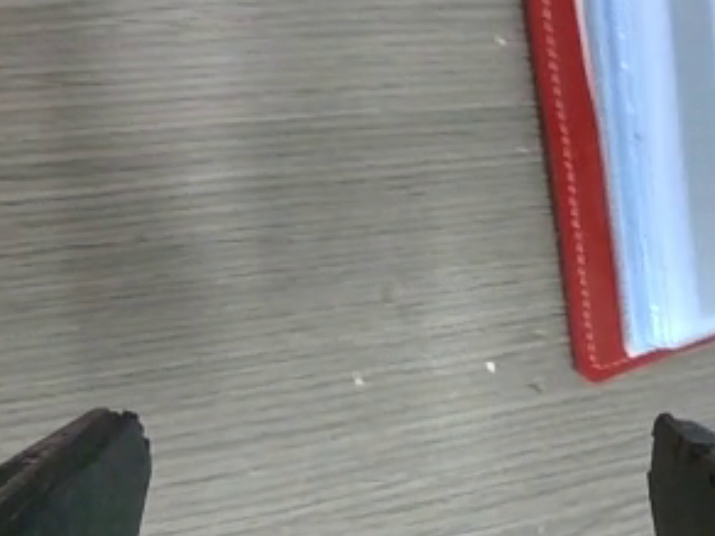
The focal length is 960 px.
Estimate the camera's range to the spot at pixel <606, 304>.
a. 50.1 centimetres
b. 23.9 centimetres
b
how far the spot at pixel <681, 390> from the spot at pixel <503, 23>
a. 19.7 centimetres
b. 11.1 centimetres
b
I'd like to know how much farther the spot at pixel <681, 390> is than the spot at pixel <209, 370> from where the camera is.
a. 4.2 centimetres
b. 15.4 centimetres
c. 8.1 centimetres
a
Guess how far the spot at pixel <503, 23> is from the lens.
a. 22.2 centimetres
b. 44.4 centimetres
a
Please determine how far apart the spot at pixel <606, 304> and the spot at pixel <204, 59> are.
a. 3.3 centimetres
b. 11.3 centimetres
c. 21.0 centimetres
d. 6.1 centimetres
b
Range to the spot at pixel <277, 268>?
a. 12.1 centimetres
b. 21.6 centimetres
b
